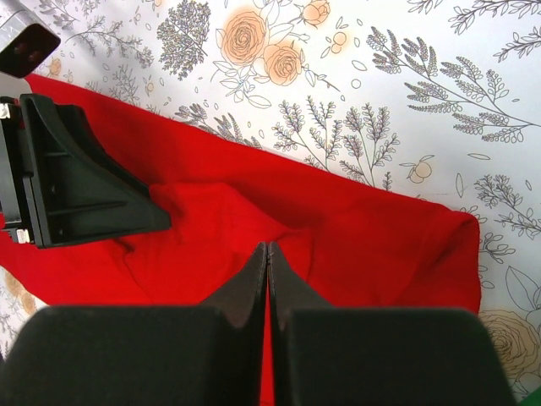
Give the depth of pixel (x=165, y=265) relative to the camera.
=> 11.1 in
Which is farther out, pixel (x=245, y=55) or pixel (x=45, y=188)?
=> Pixel (x=245, y=55)
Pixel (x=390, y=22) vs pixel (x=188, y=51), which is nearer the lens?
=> Pixel (x=390, y=22)
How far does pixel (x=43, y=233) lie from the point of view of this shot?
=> 8.5 in
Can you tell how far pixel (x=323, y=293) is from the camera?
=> 8.9 in
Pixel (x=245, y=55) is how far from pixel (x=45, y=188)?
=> 6.6 in
